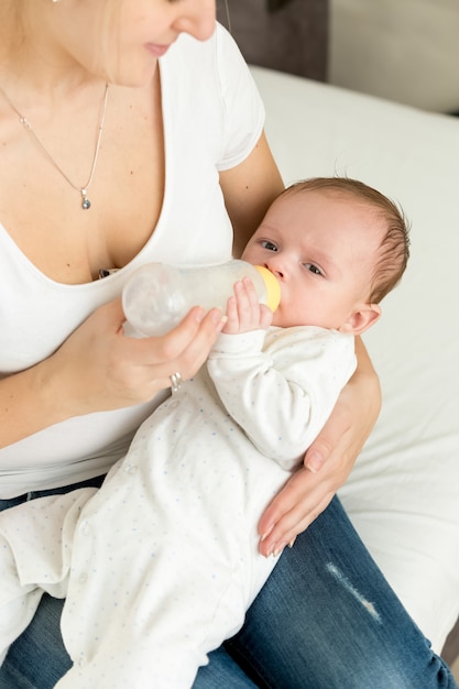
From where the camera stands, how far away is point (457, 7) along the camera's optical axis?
2291 mm

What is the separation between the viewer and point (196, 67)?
1097 millimetres

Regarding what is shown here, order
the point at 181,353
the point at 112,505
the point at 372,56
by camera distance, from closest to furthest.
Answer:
the point at 181,353, the point at 112,505, the point at 372,56

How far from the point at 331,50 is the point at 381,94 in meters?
0.20

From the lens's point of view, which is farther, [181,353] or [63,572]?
[63,572]

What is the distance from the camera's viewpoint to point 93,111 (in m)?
1.04

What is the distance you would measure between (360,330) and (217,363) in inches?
10.4

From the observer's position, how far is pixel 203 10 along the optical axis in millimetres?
858

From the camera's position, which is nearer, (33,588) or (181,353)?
(181,353)

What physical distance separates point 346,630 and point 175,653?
9.6 inches

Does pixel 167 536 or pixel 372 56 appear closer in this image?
pixel 167 536

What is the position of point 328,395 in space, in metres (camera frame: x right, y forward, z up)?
(0.12, 1.06, -0.06)

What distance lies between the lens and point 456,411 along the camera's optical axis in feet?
4.82

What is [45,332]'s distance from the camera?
39.6 inches

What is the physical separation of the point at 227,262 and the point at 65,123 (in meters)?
0.24

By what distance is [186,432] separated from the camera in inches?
42.5

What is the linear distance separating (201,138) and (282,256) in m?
0.18

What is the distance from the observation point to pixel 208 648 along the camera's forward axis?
103 centimetres

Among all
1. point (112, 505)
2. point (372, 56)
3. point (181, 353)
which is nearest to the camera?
point (181, 353)

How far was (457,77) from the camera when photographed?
7.84 feet

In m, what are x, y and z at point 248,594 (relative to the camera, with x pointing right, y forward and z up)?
(0.02, 1.07, -0.30)

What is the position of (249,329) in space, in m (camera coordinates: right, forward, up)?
(0.02, 0.98, 0.02)

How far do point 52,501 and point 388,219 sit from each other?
575 millimetres
